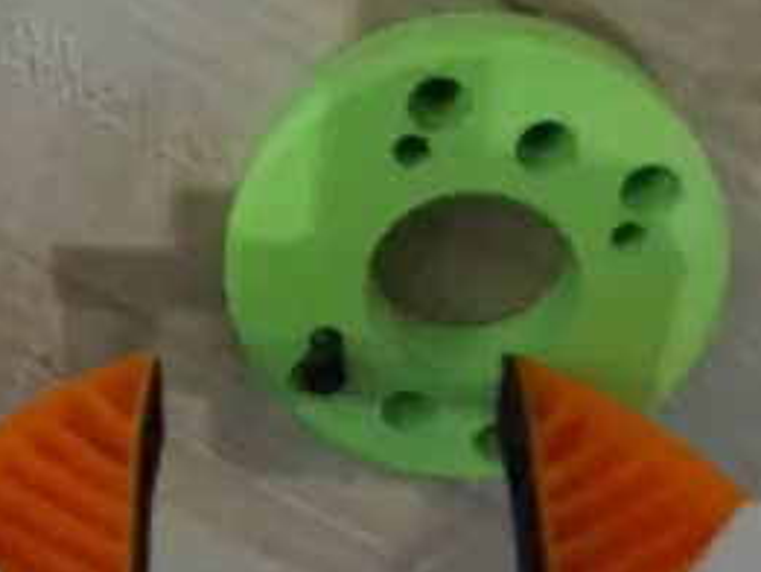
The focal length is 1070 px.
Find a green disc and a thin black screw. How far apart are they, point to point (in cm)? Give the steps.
Green disc: pixel (473, 103), depth ~ 17.2 cm
Thin black screw: pixel (325, 360), depth ~ 19.7 cm
Gap across the image ~ 4.8 cm
Depth gap = 19.7 - 17.2 = 2.5 cm
Straight-line distance = sqrt(gap across the image**2 + depth gap**2) = sqrt(4.8**2 + 2.5**2) = 5.4 cm
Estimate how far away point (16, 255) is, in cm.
21.4
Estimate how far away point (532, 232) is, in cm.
20.2
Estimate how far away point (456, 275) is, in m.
0.208
